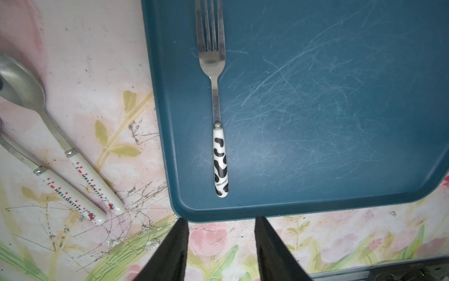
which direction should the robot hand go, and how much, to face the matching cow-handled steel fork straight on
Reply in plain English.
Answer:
1 cm to the left and 9 cm up to line up with the matching cow-handled steel fork.
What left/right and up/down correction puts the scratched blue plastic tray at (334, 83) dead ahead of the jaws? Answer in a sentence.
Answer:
Move 11 cm to the right and 6 cm up.
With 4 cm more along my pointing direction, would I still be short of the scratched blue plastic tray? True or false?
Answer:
true
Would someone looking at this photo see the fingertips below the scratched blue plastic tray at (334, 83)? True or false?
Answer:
True.
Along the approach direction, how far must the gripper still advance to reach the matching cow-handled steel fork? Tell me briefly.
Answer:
About 9 cm, forward only.
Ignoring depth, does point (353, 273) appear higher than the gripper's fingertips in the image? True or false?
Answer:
False.
